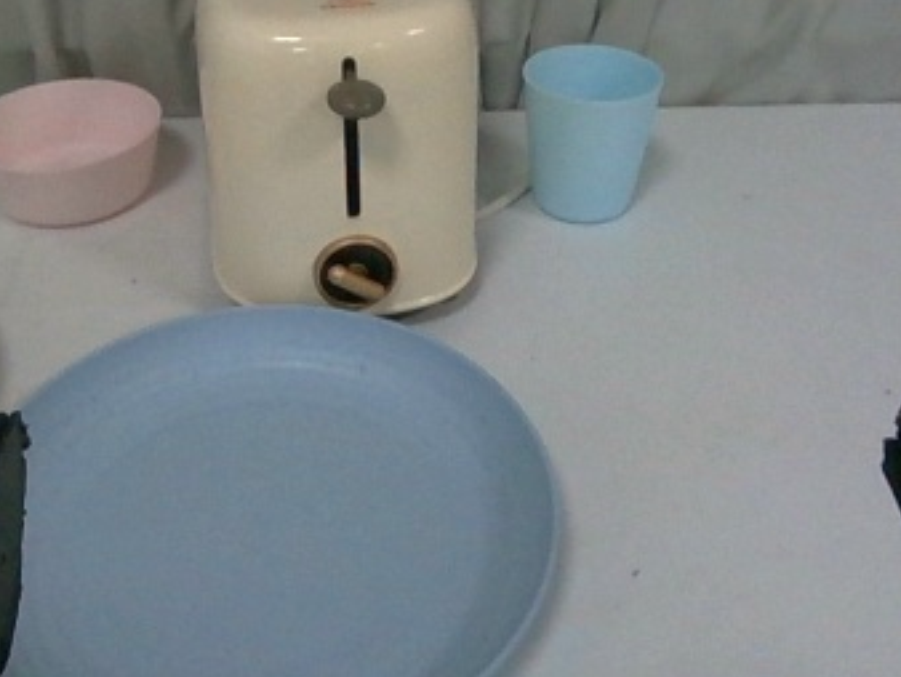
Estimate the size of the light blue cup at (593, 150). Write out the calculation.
Real size ≈ 10.5 cm
Edges: (593, 46), (593, 222)
Apparent size = 222 - 46 = 176 px
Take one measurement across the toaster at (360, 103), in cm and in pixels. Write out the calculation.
Real size ≈ 12.6 cm
Edges: (203, 110), (477, 98)
Apparent size = sqrt((477 - 203)^2 + (110 - 98)^2) = 274 px
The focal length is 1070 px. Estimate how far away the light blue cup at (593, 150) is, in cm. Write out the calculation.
Distance from the camera = focal length * real size / apparent size = 1070 * 10.5 / 176 = 63.8 cm
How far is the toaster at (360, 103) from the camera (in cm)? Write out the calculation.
Distance from the camera = focal length * real size / apparent size = 1070 * 12.6 / 274 = 49.2 cm
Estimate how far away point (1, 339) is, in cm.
53.4
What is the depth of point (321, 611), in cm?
38.2
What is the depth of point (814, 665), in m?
0.367
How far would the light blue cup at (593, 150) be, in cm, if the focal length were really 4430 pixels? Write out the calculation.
Distance from the camera = focal length * real size / apparent size = 4430 * 10.5 / 176 = 264.3 cm
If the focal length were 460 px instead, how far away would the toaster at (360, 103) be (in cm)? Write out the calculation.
Distance from the camera = focal length * real size / apparent size = 460 * 12.6 / 274 = 21.2 cm
